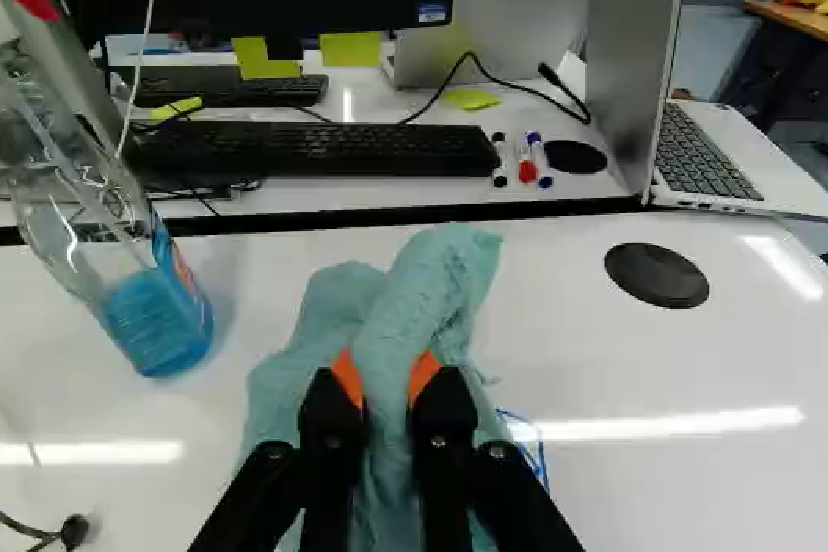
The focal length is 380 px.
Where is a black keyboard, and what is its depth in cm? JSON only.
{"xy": [165, 83], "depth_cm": 63.0}
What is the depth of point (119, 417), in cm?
26.0
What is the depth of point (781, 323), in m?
0.315
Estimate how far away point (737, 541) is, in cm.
20.8
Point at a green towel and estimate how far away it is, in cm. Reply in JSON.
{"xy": [416, 309], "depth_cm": 15.4}
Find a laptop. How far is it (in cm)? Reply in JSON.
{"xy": [690, 154], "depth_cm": 47.8}
